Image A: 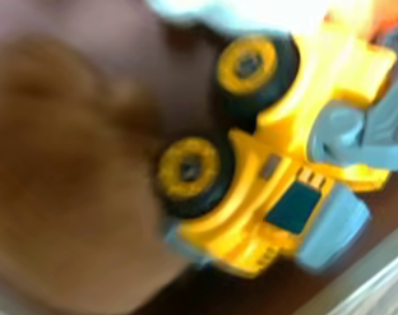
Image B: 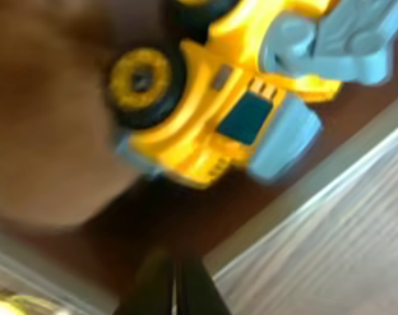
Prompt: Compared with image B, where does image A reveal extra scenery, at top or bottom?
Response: Top.

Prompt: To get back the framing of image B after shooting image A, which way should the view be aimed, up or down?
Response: Down.

